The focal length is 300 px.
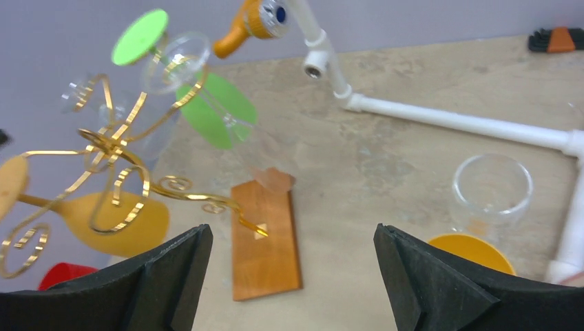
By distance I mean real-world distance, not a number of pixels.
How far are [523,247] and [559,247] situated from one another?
0.035 metres

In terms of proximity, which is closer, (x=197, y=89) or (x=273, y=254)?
(x=197, y=89)

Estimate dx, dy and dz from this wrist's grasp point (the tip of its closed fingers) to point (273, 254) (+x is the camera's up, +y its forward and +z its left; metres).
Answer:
(-0.106, 0.349, 0.037)

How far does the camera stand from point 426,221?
1.432ft

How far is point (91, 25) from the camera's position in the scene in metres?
0.631

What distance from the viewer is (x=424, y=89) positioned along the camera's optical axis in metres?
0.532

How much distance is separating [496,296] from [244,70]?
78.7cm

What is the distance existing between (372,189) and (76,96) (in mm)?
422

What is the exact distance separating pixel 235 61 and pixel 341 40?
31.0 cm

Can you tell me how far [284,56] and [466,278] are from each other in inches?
28.42

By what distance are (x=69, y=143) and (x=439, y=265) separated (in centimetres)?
74.7

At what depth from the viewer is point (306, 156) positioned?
1.892ft

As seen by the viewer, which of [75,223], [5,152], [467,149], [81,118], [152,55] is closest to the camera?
[152,55]

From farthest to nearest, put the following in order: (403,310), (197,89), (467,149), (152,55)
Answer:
1. (467,149)
2. (152,55)
3. (197,89)
4. (403,310)

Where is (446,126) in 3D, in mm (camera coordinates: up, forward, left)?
(67, 471, -237)

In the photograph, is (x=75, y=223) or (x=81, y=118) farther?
(x=81, y=118)

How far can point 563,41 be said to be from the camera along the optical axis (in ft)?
1.496

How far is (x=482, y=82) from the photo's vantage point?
49.3cm

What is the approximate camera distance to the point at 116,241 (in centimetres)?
35.2

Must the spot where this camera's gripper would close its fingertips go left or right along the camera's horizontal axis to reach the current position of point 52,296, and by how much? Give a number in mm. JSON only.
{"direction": "left", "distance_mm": 41}

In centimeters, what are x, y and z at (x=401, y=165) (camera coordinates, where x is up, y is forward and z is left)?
(0.5, 49.0, -17.0)

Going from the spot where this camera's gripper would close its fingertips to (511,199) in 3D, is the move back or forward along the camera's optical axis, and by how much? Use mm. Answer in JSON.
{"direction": "forward", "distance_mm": 117}

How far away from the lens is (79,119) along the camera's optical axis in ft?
2.063

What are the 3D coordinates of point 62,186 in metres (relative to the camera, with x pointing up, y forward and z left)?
(-0.037, 0.614, 0.489)

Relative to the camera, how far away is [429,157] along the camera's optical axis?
1.561ft

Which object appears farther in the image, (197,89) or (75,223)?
(75,223)

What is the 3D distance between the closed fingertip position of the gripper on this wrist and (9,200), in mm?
278
